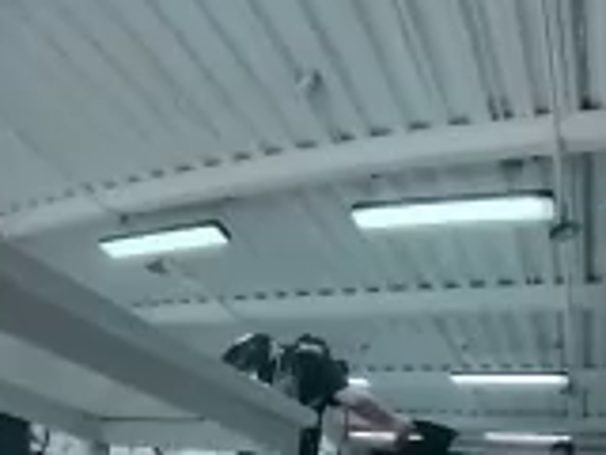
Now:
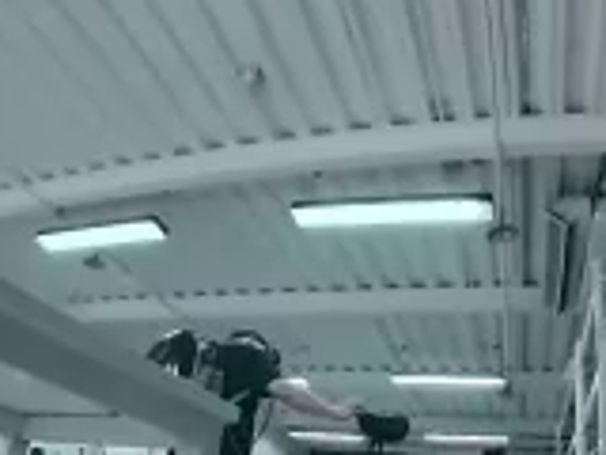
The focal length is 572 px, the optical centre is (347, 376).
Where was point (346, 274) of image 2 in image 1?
[406, 275]
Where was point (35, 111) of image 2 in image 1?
[97, 122]
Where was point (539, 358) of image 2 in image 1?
[602, 355]
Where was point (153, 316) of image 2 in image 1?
[215, 319]
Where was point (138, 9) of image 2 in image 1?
[194, 18]
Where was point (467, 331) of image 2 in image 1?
[529, 330]
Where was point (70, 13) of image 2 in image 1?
[127, 25]
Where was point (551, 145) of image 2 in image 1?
out of view
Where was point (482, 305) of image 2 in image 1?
[544, 303]
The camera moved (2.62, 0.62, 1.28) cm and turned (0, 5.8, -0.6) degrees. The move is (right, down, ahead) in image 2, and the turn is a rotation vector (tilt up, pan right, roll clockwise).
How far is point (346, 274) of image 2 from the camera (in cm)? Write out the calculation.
In image 1: (406, 275)
Lens distortion: small
Without the rotation = (406, 275) rotated by (0, -5.8, 0.6) degrees = (349, 276)
Shift in x = 349 - 346 = 3 px, too small to triangulate
Estimated depth ~ 464.3 cm
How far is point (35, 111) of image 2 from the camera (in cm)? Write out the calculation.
In image 1: (97, 122)
Lens distortion: too large to triangulate
Estimated depth ~ 315.8 cm
